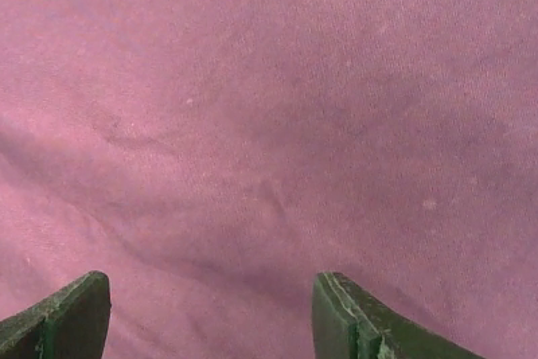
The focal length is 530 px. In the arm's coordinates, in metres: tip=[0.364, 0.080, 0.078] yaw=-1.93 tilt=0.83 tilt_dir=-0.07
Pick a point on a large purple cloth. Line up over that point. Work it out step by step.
Large purple cloth: pixel (211, 101)
Going straight down, the gripper lands at: (258, 251)
Error right in the image ≈ -0.019 m
Error up in the image ≈ 0.058 m
Image right, in the arm's axes = (cos(yaw), sin(yaw)) = (cos(-1.93), sin(-1.93)) = (-0.352, -0.936)
Image up, in the arm's axes = (-sin(yaw), cos(yaw)) = (0.936, -0.352)
Move = error right × image right + error up × image up = -0.019 × (-0.352, -0.936) + 0.058 × (0.936, -0.352) = (0.061, -0.003) m
Target = tip + move = (0.364, 0.080) + (0.061, -0.003) = (0.425, 0.077) m
Distance to move = √(0.061² + (-0.003)²) = 0.061 m
Already lined up (within 0.02 m)? 0.061 ≥ 0.02, so no
